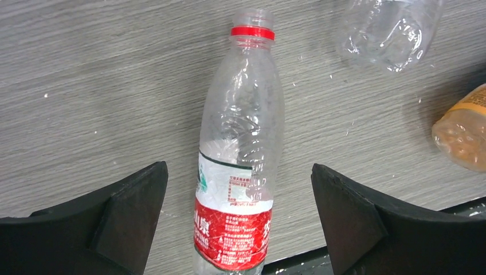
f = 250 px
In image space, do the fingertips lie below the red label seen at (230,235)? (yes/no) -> no
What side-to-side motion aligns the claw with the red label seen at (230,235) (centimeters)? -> left by 0.6 centimetres
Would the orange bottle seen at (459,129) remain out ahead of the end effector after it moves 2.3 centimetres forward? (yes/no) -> yes
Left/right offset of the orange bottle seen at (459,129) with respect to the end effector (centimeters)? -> right by 18.7 centimetres
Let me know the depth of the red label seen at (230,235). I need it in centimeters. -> 17.6 centimetres
